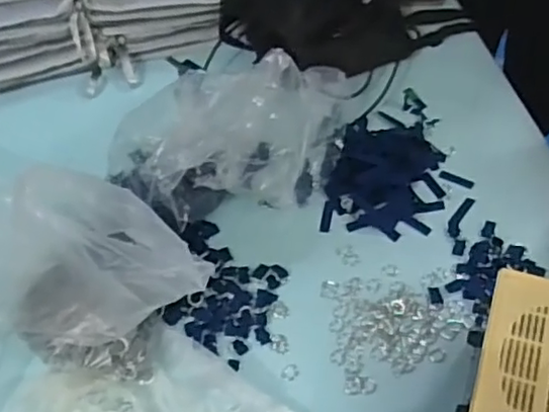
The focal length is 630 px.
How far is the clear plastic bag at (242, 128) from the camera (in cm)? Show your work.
Edges: (108, 162), (343, 115)
Actual span ≈ 30.5 cm
Span in the image = √((343 - 108)² + (162 - 115)²) = 240 px
Depth = focal length · actual span / span in the image = 630 · 30.5 / 240 = 80.1 cm
